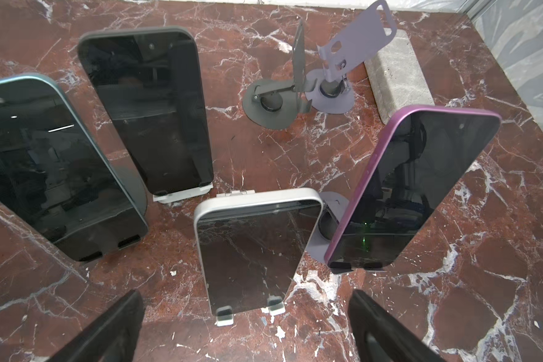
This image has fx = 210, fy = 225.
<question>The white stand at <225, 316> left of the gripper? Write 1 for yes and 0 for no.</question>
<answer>1</answer>
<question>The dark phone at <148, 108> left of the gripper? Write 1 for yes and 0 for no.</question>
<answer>1</answer>
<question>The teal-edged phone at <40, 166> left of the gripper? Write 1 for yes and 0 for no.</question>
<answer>1</answer>
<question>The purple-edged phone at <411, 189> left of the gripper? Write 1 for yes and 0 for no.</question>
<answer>0</answer>
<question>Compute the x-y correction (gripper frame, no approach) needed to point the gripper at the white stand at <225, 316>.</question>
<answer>19 millimetres to the left / 106 millimetres down.</answer>
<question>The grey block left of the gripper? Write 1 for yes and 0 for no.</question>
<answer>0</answer>
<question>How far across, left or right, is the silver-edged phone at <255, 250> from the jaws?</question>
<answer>6 millimetres to the right.</answer>
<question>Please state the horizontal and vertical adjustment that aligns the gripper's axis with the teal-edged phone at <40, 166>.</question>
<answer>138 millimetres to the left / 35 millimetres up.</answer>
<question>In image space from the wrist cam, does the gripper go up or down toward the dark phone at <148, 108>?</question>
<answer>Up.</answer>
